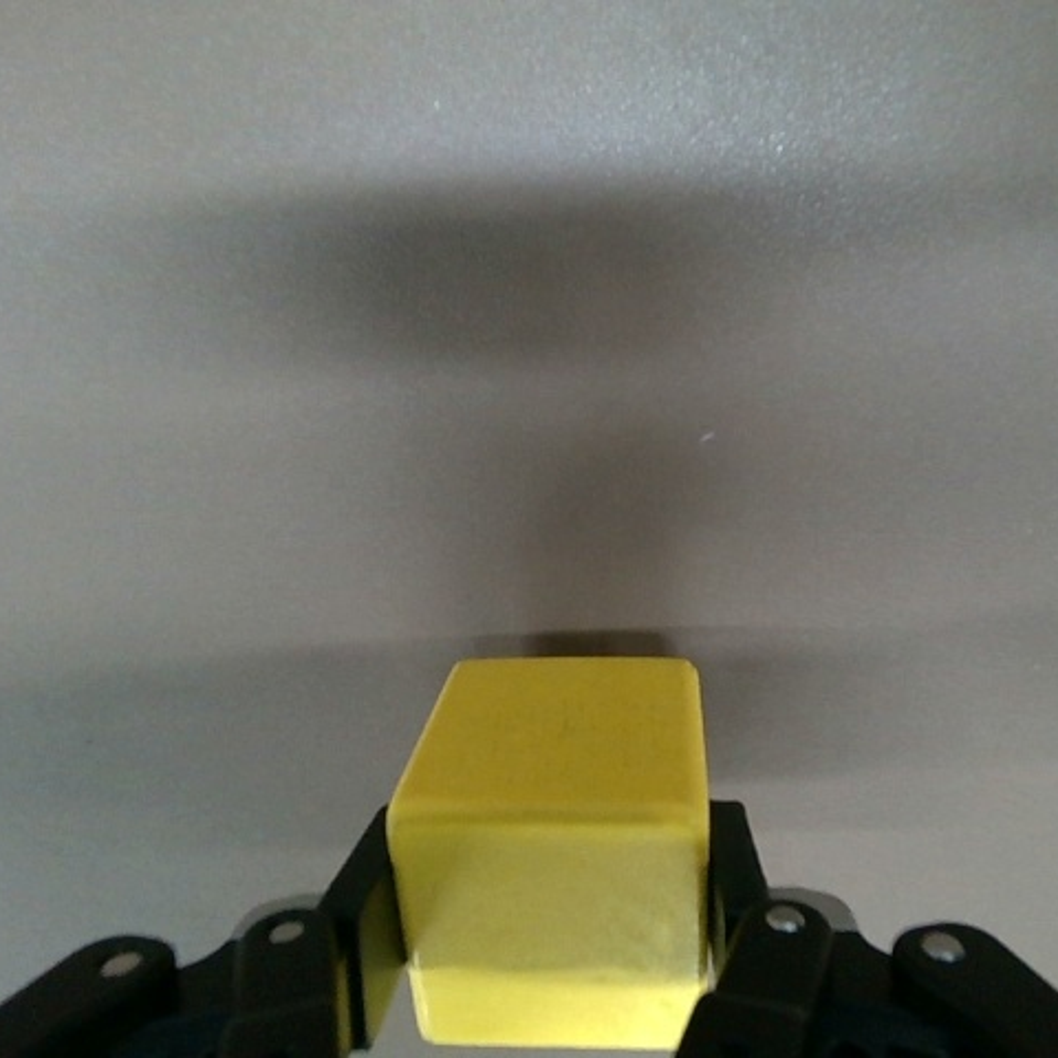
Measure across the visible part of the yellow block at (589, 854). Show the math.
True size: about 4.8 cm
Endpoints: (393, 854), (706, 854)
Size in the image = 706 - 393 = 313 px
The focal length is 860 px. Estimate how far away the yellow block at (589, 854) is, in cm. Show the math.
Depth = focal length * true size / size in the image = 860 * 4.8 / 313 = 13.2 cm
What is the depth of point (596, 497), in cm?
17.4
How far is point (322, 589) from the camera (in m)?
0.183
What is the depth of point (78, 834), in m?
0.208
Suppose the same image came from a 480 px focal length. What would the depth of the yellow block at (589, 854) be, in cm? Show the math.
Depth = focal length * true size / size in the image = 480 * 4.8 / 313 = 7.4 cm
